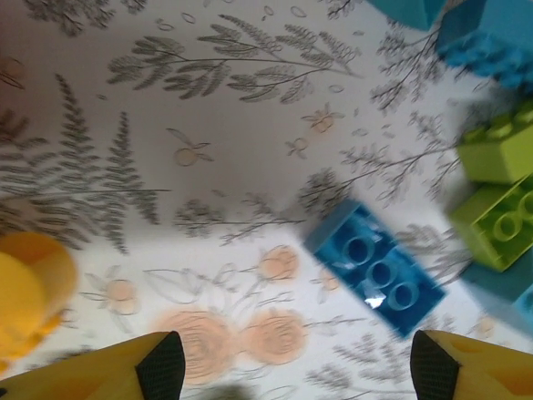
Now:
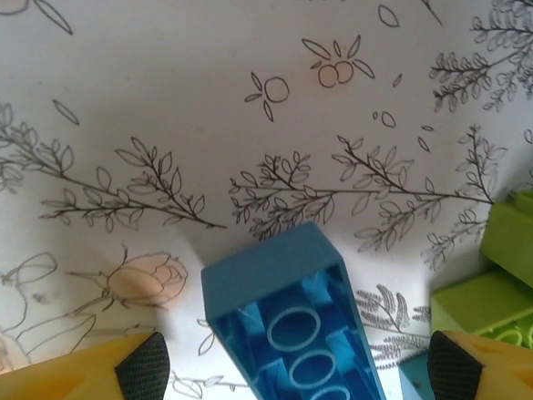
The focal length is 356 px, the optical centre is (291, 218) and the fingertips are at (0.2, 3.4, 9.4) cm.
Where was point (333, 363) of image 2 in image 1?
[389, 267]
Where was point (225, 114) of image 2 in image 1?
[282, 165]
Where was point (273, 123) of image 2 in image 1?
[305, 159]
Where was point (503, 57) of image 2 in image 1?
[407, 74]
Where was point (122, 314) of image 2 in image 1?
[271, 288]
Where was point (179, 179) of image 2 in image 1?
[273, 204]
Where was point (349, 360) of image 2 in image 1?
[402, 266]
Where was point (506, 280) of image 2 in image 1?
[494, 187]
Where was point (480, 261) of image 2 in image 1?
[471, 184]
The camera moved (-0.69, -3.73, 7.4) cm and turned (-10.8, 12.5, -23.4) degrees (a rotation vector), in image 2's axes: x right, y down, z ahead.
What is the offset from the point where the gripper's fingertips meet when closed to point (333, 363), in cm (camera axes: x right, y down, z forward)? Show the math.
Match in image 1: (389, 267)
Lens distortion: small
Without the rotation = (389, 267) rotated by (10.8, -12.5, 23.4) degrees = (297, 219)
Disparity in y = 219 - 363 = -144 px
Pixels from centre = 219 - 218 = 1 px
Depth = (focal length × move down - pixels from centre × move ahead) / disparity = (356 × (-3.73) - 1 × 7.4) / (-144) = (-1327.88 - 7.4) / (-144) = -1335.28 / (-144) = 9.3 cm
Right of the camera = (x - centre x) × depth / focal length = (333 - 291) × 9.3 / 356 = 1.1 cm
Down from the camera = (y - centre y) × depth / focal length = (363 - 218) × 9.3 / 356 = 3.8 cm
From the fingertips = (right, down, depth) - fingertips = (1.1, 3.8, 9.3) - (0.2, 3.4, 9.4) = (0.9, 0.4, -0.1) cm
Is that point where the fingertips would close? yes
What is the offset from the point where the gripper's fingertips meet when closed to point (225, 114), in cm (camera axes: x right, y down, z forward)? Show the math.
Match in image 1: (282, 165)
Lens distortion: small
Without the rotation = (282, 165) rotated by (10.8, -12.5, 23.4) degrees = (240, 78)
Disparity in y = 78 - 114 = -36 px
Pixels from centre = 78 - 218 = -140 px
Depth = (focal length × move down - pixels from centre × move ahead) / disparity = (356 × (-3.73) - (-140) × 7.4) / (-36) = (-1327.88 - (-1036)) / (-36) = -291.88 / (-36) = 8.1 cm
Right of the camera = (x - centre x) × depth / focal length = (225 - 291) × 8.1 / 356 = -1.5 cm
Down from the camera = (y - centre y) × depth / focal length = (114 - 218) × 8.1 / 356 = -2.4 cm
From the fingertips = (right, down, depth) - fingertips = (-1.5, -2.4, 8.1) - (0.2, 3.4, 9.4) = (-1.7, -5.8, -1.3) cm
Is that point where the fingertips would close? no
